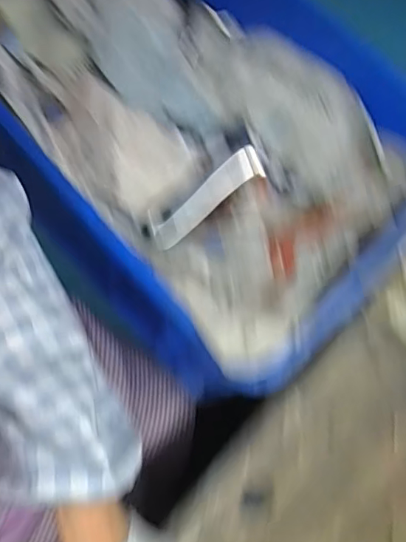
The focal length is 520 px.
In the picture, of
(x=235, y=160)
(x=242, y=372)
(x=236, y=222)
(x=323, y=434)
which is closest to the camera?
(x=242, y=372)

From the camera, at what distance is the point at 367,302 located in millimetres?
489

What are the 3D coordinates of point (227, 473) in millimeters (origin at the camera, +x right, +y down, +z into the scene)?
(18, 158, 417)

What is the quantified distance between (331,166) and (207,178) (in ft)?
0.446

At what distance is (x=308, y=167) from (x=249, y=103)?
101mm

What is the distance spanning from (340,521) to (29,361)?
27.6 centimetres

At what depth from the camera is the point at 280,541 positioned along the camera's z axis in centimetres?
41.3

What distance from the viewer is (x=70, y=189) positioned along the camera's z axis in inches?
17.67

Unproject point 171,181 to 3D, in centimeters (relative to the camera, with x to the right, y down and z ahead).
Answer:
(-3.3, -9.2, 52.8)

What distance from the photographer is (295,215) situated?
53.2cm

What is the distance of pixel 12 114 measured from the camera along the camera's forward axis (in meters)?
0.468

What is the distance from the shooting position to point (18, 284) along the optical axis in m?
0.330

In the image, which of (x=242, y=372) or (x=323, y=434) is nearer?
(x=242, y=372)

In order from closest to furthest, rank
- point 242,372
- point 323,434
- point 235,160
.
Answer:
point 242,372 → point 323,434 → point 235,160

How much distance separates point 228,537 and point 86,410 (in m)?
0.173

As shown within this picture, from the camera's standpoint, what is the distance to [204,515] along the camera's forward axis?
1.328 feet

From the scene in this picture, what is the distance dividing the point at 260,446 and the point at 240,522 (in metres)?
0.058

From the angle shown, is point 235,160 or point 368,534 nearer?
point 368,534

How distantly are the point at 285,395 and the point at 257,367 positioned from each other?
5.7 centimetres

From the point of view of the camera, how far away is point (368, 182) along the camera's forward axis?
21.92 inches

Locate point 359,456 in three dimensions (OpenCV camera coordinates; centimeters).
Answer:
(12.5, 15.0, 44.7)

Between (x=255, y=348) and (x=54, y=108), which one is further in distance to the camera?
(x=54, y=108)

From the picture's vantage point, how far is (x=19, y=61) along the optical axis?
1.602ft
